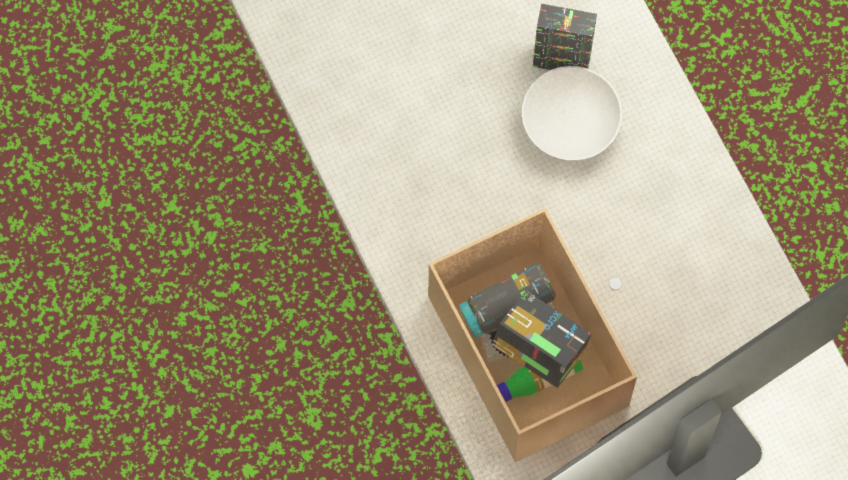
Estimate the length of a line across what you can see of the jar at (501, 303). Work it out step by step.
Physical size ≈ 13.8 cm
Edge pixels: (467, 321), (547, 280)
Size in pixels = sqrt((547 - 467)^2 + (321 - 280)^2) = 90 px
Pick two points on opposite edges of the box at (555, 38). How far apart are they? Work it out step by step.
Physical size ≈ 8.9 cm
Edge pixels: (536, 35), (592, 44)
Size in pixels = sqrt((592 - 536)^2 + (44 - 35)^2) = 57 px
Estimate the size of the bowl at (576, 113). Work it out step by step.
Physical size ≈ 15.8 cm
Edge pixels: (522, 113), (621, 113)
Size in pixels = 621 - 522 = 99 px
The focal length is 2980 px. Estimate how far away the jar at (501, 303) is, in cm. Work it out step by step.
Depth = focal length * physical size / size in pixels = 2980 * 13.8 / 90 = 456.9 cm
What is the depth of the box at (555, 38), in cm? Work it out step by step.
Depth = focal length * physical size / size in pixels = 2980 * 8.9 / 57 = 465.3 cm
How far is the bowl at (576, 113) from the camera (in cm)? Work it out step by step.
Depth = focal length * physical size / size in pixels = 2980 * 15.8 / 99 = 475.6 cm
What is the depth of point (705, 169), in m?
4.76
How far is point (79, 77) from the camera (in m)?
5.82
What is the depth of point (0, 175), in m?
5.75
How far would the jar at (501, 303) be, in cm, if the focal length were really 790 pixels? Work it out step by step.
Depth = focal length * physical size / size in pixels = 790 * 13.8 / 90 = 121.1 cm
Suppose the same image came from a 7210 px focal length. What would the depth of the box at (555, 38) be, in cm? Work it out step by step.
Depth = focal length * physical size / size in pixels = 7210 * 8.9 / 57 = 1125.8 cm
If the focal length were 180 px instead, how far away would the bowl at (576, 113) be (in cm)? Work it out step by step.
Depth = focal length * physical size / size in pixels = 180 * 15.8 / 99 = 28.7 cm
